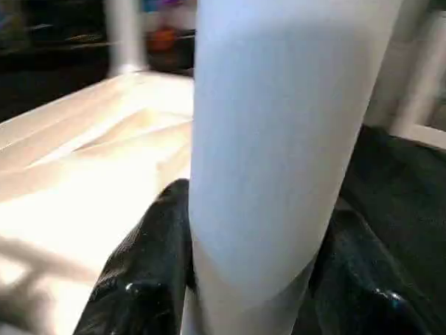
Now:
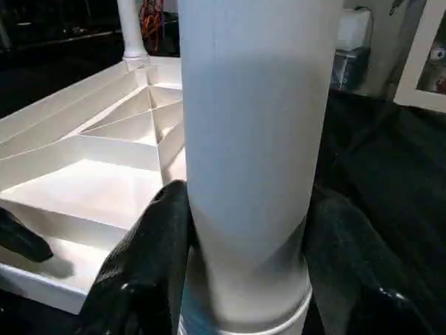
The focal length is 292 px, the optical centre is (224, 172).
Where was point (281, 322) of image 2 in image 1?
out of view
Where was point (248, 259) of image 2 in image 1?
moved
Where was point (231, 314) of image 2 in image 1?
out of view
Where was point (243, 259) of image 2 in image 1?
moved
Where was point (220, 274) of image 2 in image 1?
moved
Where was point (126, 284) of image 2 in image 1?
on the gripper
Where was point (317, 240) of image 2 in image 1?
on the gripper
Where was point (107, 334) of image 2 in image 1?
on the gripper
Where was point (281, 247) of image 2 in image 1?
on the gripper
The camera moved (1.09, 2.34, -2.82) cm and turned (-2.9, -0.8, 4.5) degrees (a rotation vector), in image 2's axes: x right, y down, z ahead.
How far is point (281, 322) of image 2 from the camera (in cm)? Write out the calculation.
In image 1: out of view, so can't triangulate
Depth by eye ≈ 8.1 cm
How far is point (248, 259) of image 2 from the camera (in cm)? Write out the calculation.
In image 1: it moved, so can't triangulate
Depth by eye ≈ 6.8 cm
